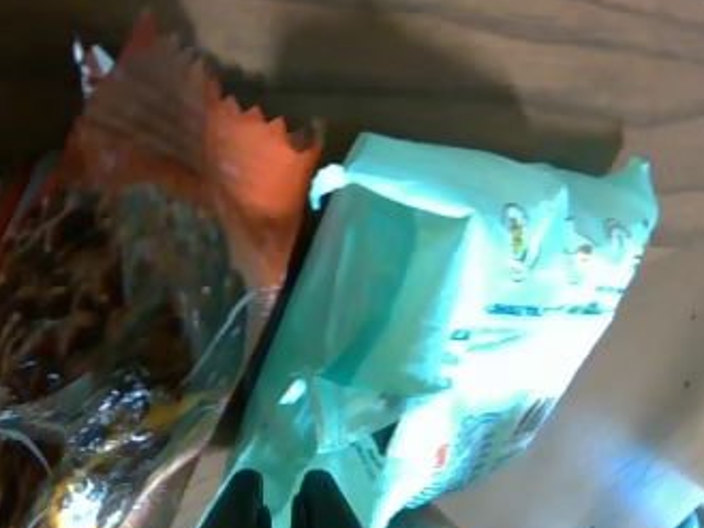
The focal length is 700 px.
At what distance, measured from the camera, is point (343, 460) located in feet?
0.36

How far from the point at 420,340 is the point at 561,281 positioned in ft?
0.12

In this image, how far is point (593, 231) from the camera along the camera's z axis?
0.14 meters

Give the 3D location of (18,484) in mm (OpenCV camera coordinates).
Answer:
(-34, 23, 68)

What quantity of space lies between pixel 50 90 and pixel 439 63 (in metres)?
0.07

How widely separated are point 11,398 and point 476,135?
3.75 inches

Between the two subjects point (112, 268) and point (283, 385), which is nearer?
point (112, 268)

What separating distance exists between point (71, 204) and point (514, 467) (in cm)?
22.4

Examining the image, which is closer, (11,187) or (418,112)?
(11,187)

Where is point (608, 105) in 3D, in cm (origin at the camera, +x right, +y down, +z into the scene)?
(5.8, -3.6, 16.5)

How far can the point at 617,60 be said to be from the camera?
0.516 feet

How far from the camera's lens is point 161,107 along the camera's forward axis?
0.07 meters

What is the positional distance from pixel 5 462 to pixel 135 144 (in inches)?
1.40

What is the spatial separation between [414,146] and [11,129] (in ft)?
0.20

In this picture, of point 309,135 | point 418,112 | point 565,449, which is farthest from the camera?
point 565,449

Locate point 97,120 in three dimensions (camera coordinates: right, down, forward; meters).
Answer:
(-0.026, -0.015, 0.070)

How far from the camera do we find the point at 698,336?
359 millimetres

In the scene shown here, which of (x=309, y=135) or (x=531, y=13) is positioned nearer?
(x=309, y=135)

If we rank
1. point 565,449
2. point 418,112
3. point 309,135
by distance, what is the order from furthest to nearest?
point 565,449 > point 418,112 > point 309,135

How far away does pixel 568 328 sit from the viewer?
145 mm

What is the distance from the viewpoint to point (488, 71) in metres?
0.13

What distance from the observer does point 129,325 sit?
0.231 feet

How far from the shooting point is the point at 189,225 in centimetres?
7.4
